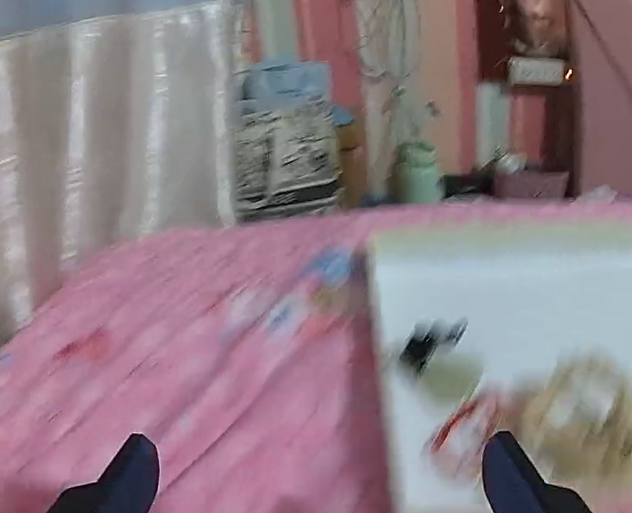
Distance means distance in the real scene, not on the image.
A straight line from the spot at pixel (405, 23) to the spot at pixel (422, 158) would be 347 millimetres long.
In camera coordinates, the spot at pixel (23, 143) has a depth of 349 millimetres.
From the camera's viewpoint, the closer of the spot at pixel (53, 81) and the spot at pixel (531, 68) is the spot at pixel (53, 81).
The distance between the lens and the spot at pixel (245, 80) is 1099 millimetres.
